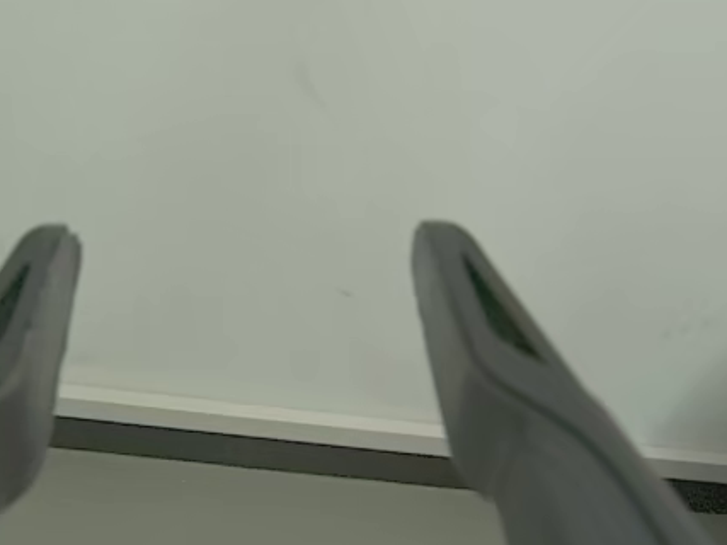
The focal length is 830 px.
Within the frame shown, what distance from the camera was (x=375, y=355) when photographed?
0.721 meters

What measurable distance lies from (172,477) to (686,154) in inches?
19.40

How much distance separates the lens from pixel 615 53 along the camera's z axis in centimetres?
59.2

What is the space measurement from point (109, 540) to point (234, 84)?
1.249 feet

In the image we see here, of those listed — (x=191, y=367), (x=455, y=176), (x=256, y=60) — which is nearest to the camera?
(x=256, y=60)

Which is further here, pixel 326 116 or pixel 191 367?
pixel 191 367

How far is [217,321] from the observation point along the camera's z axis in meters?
0.673

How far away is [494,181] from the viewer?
638mm

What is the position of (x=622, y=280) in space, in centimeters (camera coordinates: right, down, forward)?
(20.5, 0.4, 71.4)

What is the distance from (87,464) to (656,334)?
19.61 inches

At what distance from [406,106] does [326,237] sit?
0.394ft

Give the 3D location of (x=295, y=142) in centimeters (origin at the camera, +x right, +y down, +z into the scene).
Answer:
(-4.8, -9.3, 59.1)

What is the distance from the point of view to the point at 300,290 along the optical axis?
0.668 meters

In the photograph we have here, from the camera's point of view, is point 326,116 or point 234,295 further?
point 234,295

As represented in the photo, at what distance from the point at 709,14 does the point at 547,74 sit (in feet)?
0.368

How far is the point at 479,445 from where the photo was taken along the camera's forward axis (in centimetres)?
9.0

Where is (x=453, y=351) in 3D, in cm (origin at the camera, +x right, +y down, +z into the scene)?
(0.9, 0.8, 9.4)

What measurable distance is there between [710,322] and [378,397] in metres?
0.284

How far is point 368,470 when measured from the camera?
0.794m

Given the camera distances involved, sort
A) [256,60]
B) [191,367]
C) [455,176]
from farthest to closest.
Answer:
[191,367] > [455,176] > [256,60]

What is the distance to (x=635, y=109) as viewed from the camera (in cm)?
62.1

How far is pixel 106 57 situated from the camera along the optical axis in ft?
1.729
